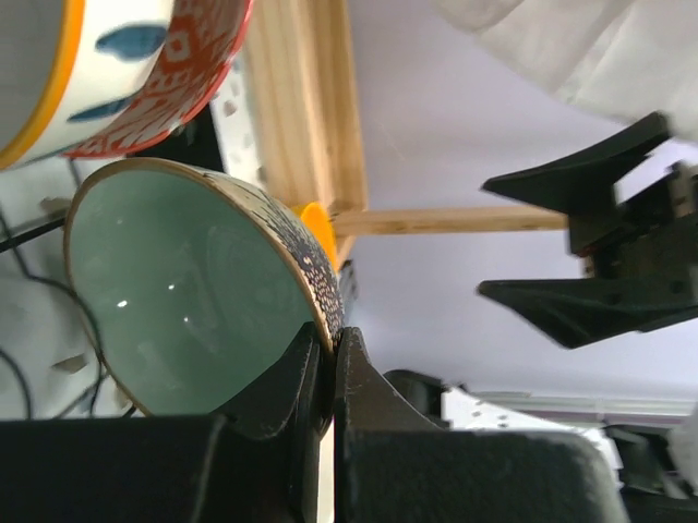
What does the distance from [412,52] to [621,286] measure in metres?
0.44

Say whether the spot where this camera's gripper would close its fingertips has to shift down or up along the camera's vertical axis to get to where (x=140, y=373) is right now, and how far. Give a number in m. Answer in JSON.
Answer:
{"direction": "down", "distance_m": 0.021}

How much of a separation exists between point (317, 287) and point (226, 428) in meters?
0.09

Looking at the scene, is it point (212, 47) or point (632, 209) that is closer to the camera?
point (212, 47)

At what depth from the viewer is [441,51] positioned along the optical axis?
1.824 feet

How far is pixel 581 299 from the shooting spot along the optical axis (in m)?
0.26

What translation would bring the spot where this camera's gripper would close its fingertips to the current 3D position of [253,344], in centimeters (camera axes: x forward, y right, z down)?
(2.9, -3.5, 0.9)

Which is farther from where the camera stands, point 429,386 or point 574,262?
point 574,262

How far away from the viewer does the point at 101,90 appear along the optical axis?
8.6 cm

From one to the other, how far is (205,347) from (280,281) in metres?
0.05

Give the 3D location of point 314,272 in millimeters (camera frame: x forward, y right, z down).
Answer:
(127, -12, 2)

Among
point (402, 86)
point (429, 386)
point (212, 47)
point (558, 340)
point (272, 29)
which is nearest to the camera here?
point (212, 47)

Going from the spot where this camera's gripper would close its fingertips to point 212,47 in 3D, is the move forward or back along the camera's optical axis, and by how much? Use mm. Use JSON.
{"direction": "back", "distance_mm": 33}

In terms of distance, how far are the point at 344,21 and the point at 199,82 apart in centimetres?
48.7

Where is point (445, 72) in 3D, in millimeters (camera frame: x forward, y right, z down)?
(567, 120, -259)

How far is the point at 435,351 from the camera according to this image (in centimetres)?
78.9

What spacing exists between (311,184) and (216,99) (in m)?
0.11

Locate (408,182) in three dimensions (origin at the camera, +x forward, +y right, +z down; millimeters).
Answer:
(648, 80, -126)

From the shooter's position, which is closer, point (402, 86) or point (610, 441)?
point (610, 441)

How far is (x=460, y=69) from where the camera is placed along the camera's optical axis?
56.2 cm

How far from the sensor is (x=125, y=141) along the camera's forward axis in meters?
0.13

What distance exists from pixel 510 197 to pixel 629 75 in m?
0.11

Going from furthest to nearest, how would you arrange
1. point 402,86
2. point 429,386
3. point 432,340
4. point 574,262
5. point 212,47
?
point 432,340 → point 574,262 → point 402,86 → point 429,386 → point 212,47

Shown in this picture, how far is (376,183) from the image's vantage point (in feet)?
2.16

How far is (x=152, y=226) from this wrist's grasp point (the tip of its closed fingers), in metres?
0.08

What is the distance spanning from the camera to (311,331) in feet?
0.42

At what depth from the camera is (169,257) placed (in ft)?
0.57
